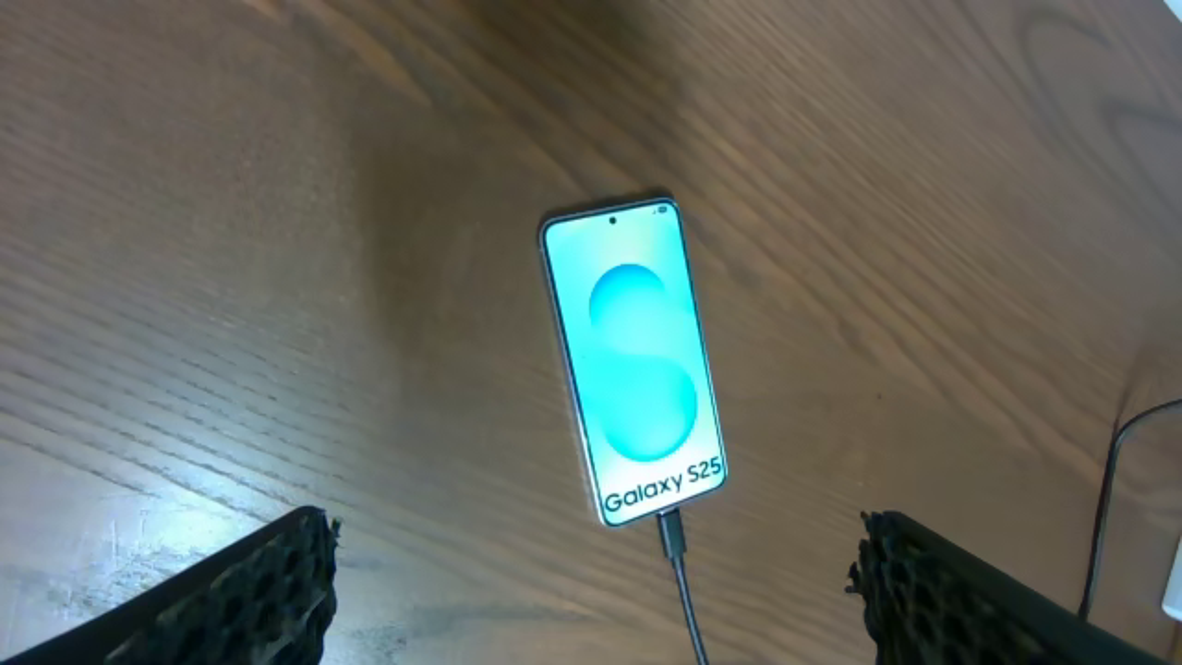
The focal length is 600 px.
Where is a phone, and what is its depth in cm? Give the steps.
Pixel: (614, 246)
Edge pixels: (605, 206), (668, 507)
Size in pixels = sqrt((668 - 605)**2 + (507 - 206)**2) = 308 px
Real size ~ 14.5 cm
Distance from the camera = focal length * real size / size in pixels = 600 * 14.5 / 308 = 28.2 cm
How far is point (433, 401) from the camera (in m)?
0.254
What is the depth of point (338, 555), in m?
0.243
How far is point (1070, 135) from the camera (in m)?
0.407
